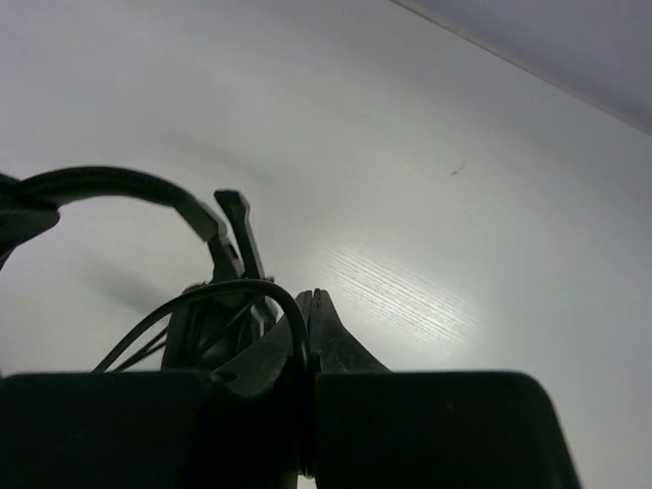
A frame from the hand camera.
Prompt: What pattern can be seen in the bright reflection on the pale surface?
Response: The reflection is broken into fine, closely spaced parallel lines.

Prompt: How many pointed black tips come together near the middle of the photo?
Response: Two tips

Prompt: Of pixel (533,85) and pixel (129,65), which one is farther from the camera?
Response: pixel (533,85)

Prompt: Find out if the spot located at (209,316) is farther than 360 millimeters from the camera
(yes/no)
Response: no

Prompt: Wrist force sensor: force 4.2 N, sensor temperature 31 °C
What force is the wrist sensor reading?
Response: 4.2 N

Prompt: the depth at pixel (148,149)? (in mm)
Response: approx. 441 millimeters

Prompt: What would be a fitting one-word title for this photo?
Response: Gripper

